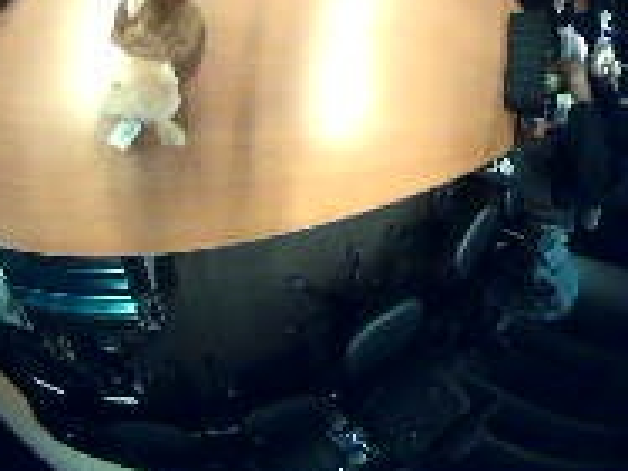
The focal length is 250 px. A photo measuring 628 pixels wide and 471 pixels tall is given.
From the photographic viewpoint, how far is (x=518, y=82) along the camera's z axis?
52.7 cm

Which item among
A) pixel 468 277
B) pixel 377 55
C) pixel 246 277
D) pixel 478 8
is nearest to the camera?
pixel 377 55

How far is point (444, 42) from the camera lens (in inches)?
14.33

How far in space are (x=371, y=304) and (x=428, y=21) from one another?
1.87m

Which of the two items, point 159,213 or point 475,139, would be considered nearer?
point 159,213

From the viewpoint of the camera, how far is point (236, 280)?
1389 millimetres

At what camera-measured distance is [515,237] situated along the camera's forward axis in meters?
1.64

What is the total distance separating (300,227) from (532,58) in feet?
2.71

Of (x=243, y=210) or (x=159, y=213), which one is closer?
(x=159, y=213)

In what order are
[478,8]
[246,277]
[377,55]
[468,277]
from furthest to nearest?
[468,277] → [246,277] → [478,8] → [377,55]

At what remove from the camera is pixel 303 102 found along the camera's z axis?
0.975 ft

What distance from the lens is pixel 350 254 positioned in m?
1.72

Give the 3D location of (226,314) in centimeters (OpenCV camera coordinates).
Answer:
(-47.8, 47.2, 147.2)

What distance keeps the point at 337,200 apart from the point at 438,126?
28.3 cm

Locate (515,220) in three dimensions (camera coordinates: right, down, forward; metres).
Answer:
(1.607, 0.045, 1.748)

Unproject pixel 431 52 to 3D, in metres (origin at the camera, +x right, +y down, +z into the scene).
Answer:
(0.233, -0.332, 0.359)

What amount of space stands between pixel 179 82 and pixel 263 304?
1457 mm

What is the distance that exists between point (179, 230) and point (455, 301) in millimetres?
2080

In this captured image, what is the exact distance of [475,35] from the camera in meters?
0.40

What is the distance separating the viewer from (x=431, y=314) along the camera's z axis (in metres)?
1.94

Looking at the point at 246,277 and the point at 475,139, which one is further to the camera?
the point at 246,277

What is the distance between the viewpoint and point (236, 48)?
224mm

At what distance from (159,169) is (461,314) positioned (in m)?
2.03
